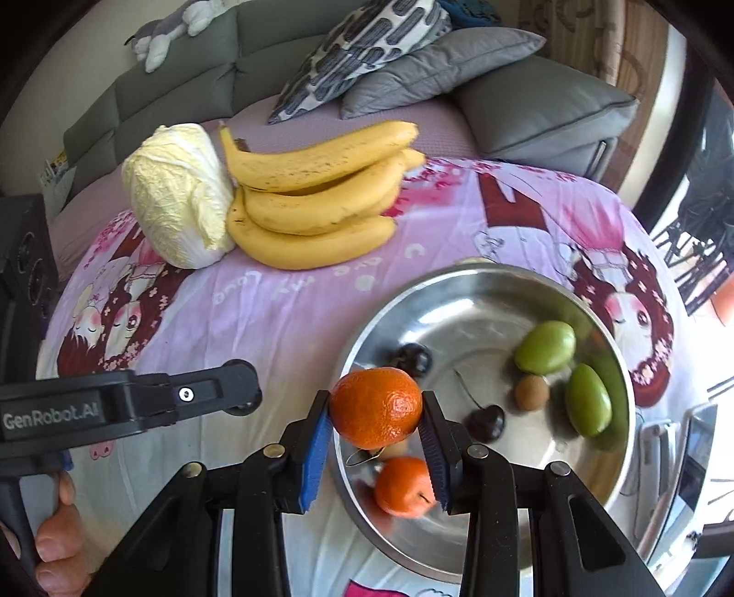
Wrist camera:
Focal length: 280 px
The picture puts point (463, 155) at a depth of 374 mm.
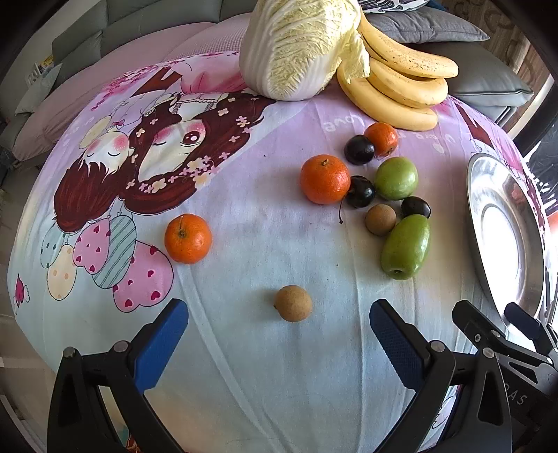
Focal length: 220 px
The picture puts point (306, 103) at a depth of 301 mm.
